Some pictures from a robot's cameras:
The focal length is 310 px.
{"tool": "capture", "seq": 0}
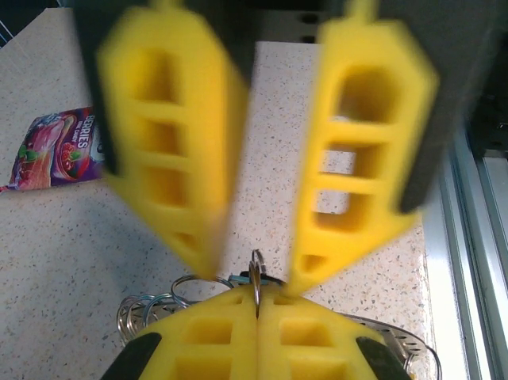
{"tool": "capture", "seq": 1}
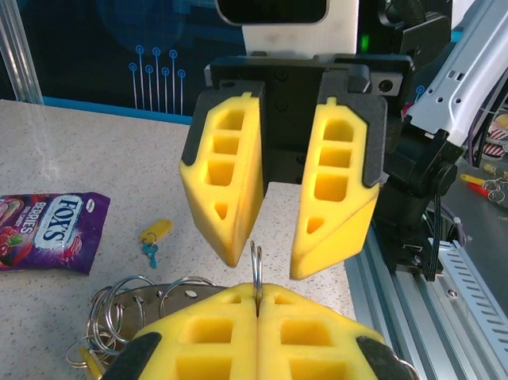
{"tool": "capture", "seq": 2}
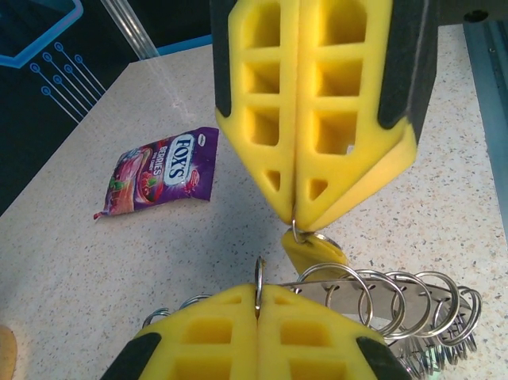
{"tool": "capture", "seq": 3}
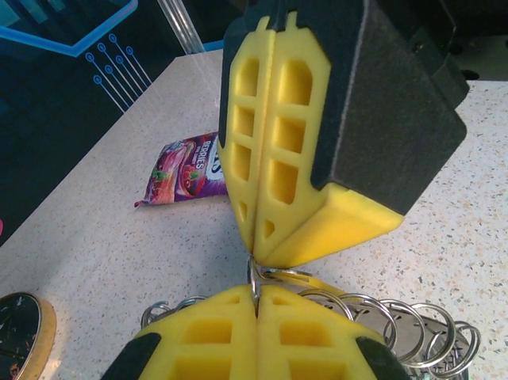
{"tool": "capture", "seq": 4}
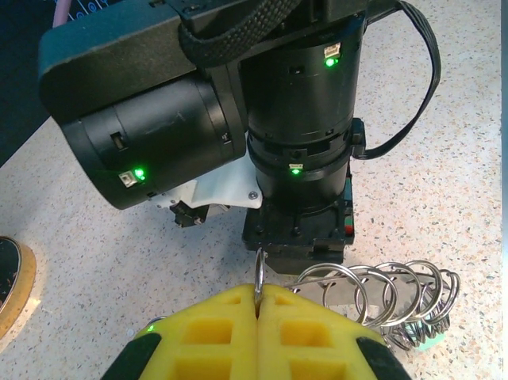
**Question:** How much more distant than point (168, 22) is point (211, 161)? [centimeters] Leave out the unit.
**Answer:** 2.8

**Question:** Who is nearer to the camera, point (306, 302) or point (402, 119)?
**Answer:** point (306, 302)

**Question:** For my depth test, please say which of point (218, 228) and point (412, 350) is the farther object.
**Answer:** point (218, 228)

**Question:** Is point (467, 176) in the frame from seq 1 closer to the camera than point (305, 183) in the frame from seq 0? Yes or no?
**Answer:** no

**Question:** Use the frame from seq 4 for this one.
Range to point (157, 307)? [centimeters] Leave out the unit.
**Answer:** 29.3

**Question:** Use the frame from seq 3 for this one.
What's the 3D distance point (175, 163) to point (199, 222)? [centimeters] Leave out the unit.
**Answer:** 9.6

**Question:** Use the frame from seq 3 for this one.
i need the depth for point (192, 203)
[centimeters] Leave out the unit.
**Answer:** 40.7

